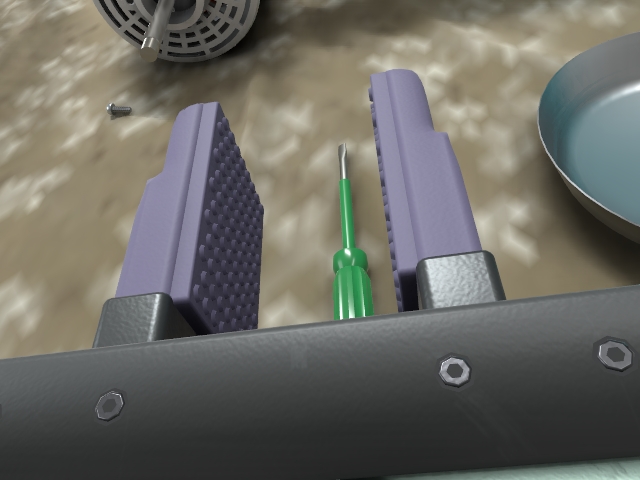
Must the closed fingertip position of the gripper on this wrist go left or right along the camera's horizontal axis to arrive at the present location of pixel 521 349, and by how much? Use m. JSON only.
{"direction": "right", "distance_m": 0.026}

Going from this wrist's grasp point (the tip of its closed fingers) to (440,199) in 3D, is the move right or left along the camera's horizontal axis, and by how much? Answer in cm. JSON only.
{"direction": "right", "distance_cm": 2.2}

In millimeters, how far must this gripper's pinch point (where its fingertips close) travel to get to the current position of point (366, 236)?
100

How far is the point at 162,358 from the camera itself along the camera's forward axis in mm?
71

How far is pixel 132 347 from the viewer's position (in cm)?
7.3

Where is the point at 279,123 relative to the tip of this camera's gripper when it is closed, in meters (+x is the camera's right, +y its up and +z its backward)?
(-0.020, 0.042, -0.160)

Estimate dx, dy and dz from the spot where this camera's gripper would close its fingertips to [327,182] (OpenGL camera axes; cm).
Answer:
(0.6, 0.5, -12.1)

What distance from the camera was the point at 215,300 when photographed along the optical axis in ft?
0.319

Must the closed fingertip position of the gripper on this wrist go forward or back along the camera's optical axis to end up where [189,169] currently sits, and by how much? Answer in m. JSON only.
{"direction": "back", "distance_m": 0.026}

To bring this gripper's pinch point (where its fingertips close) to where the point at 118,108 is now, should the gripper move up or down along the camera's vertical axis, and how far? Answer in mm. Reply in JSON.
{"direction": "up", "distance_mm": 58}

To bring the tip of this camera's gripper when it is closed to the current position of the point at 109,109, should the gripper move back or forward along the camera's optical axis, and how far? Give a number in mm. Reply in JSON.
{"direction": "forward", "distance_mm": 191}

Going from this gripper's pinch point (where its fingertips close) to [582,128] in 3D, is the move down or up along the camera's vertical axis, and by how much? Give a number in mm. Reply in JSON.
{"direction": "up", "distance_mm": 29}

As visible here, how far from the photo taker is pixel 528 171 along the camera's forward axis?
23.4 centimetres

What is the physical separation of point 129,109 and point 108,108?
0.012m

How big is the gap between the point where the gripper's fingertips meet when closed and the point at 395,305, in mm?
91

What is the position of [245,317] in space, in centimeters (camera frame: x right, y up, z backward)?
(-1.6, -1.6, -11.3)

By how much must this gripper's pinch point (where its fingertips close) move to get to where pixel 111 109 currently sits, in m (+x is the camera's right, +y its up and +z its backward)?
(-0.124, 0.057, -0.192)

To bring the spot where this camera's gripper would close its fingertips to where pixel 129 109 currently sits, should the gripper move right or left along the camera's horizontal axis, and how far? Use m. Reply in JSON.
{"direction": "left", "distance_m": 0.113}
